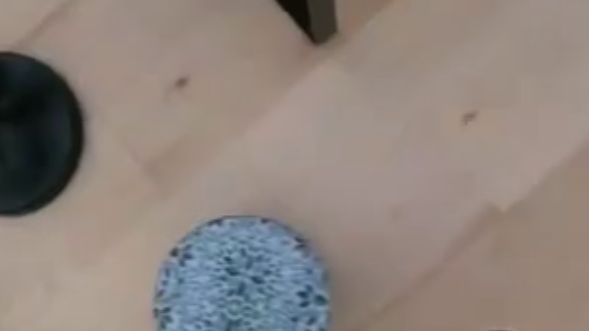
[INFO] the blue speckled puck near (x=239, y=294) depth value: 222 mm.
[INFO] real distance point (x=407, y=46) to the blue speckled puck near (x=239, y=294): 121 mm.
[INFO] depth of point (x=198, y=44): 274 mm.
[INFO] point (x=198, y=44) distance from point (x=202, y=179): 56 mm.
